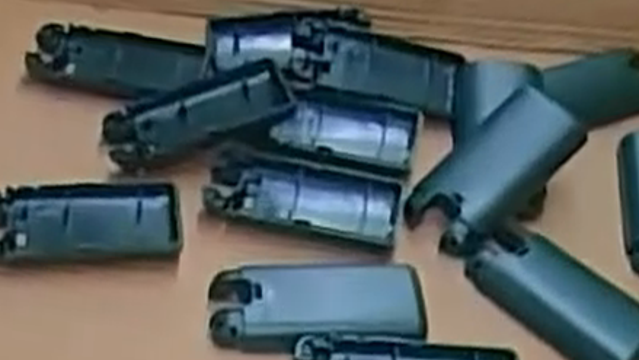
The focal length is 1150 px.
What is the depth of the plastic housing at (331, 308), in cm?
50.6
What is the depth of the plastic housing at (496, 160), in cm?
56.0
